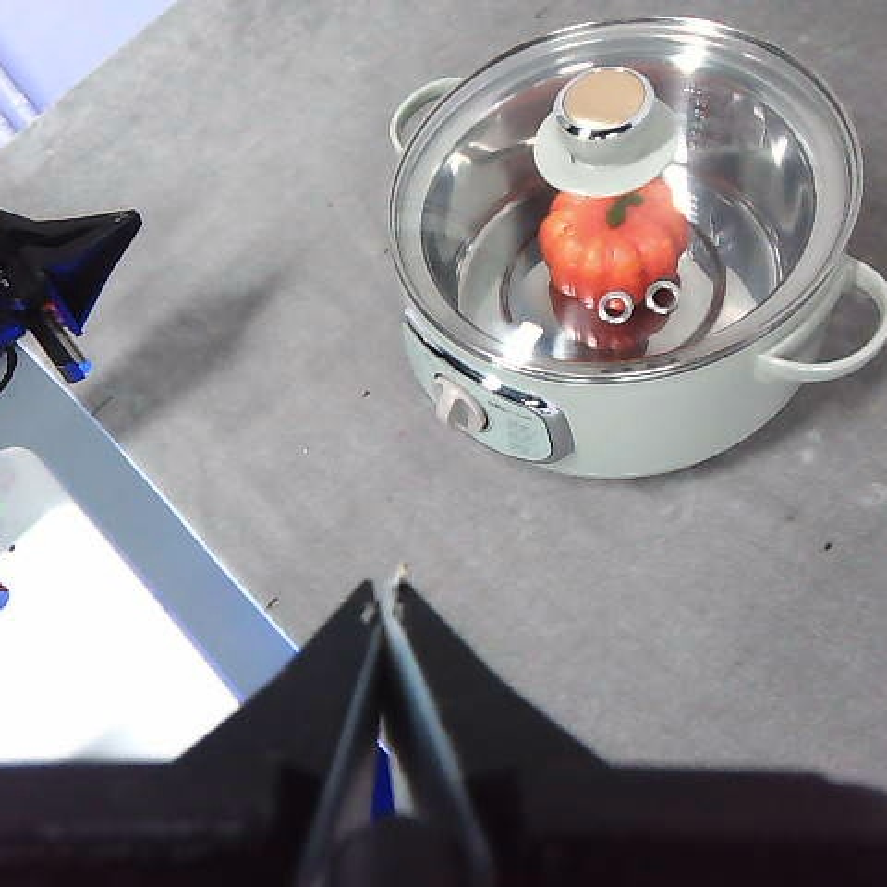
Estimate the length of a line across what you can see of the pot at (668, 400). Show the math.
Actual size: about 22.9 cm
Edges: (403, 299), (862, 193)
Size in the image = sqrt((862 - 403)^2 + (299 - 193)^2) = 471 px
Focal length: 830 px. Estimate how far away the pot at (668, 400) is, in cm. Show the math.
Distance from the camera = focal length * actual size / size in the image = 830 * 22.9 / 471 = 40.4 cm
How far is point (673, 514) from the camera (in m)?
0.497
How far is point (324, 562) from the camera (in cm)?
53.8
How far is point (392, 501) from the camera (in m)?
0.546
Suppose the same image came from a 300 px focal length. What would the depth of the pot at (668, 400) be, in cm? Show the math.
Distance from the camera = focal length * actual size / size in the image = 300 * 22.9 / 471 = 14.6 cm
